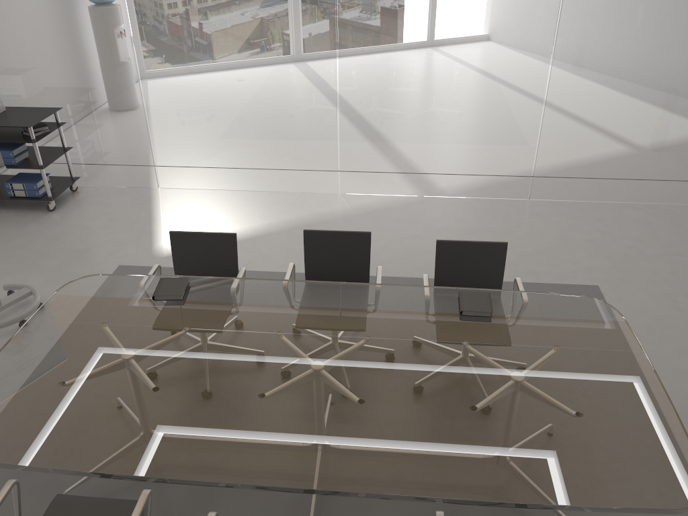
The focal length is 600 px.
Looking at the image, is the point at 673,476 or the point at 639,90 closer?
the point at 673,476

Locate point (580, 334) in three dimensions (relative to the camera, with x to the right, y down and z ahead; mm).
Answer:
(1151, 375, 2903)

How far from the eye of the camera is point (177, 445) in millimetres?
2333

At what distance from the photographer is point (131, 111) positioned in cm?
578

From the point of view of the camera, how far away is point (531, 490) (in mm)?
2144

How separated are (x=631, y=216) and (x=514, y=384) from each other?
3.66 metres

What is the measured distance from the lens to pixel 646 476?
219cm

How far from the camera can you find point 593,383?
261 centimetres

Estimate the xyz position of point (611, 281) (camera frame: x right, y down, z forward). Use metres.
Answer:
(2.08, 0.18, 4.62)

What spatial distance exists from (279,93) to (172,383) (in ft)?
11.8

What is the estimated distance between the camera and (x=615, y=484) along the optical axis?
216 centimetres

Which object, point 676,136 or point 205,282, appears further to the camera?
point 676,136

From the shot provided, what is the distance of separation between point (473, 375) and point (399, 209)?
3.20 meters

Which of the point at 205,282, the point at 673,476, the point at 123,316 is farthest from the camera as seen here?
the point at 205,282

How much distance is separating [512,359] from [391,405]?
644mm

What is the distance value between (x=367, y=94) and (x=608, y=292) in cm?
270

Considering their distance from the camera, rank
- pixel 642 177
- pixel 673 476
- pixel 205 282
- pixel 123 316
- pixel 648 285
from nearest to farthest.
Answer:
pixel 673 476
pixel 123 316
pixel 205 282
pixel 648 285
pixel 642 177

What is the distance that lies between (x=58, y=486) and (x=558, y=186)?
4845 millimetres

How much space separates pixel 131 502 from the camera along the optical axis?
2.46m

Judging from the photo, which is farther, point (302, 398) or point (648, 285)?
point (648, 285)

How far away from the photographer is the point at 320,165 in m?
5.89

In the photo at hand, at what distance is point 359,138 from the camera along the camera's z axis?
571cm

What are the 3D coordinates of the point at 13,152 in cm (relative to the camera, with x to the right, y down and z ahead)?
(-305, -97, 551)
